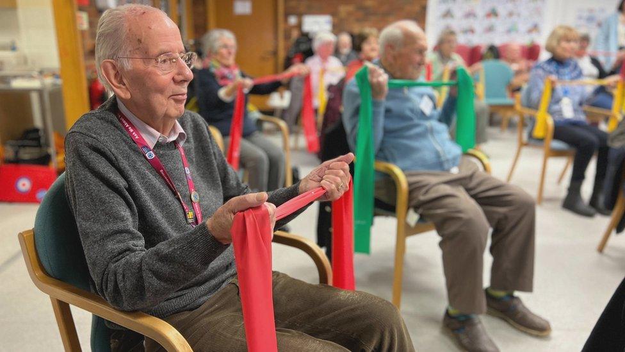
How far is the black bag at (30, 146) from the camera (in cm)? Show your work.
Edges: (5, 154), (50, 154)
Actual span: about 37.1 cm
Span in pixels = 50 - 5 = 45 px
Focal length: about 460 px
Depth = focal length * actual span / span in pixels = 460 * 37.1 / 45 = 379.2 cm
